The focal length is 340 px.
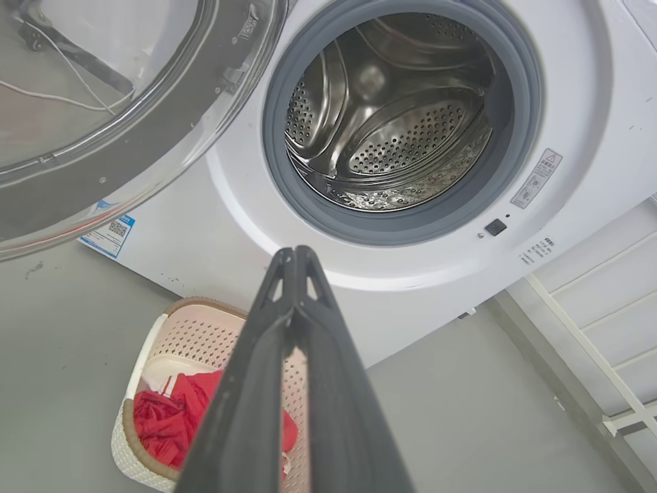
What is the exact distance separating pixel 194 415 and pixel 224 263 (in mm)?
232

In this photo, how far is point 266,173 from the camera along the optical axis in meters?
0.479

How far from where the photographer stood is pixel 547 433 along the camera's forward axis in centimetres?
130.0

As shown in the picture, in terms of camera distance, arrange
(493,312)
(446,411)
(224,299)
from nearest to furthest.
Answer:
(224,299)
(446,411)
(493,312)

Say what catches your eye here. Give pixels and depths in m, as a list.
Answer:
- white railing (640, 410): 1.526 m

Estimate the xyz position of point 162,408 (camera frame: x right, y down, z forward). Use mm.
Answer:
(-242, 236, 473)

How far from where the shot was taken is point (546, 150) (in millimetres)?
440

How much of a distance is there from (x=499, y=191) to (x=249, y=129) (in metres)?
0.353

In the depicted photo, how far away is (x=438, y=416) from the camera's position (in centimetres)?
95.2

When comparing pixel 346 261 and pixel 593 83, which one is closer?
pixel 593 83

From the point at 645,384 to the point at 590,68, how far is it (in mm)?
1790

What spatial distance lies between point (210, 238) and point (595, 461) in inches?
70.73

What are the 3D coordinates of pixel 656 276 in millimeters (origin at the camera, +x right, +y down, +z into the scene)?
(1408, 128, 1498)

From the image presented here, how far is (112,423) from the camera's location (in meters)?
0.450

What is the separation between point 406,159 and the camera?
0.853 m

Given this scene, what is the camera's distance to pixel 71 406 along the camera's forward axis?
433 mm

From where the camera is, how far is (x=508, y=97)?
0.412m

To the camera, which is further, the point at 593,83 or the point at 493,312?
the point at 493,312
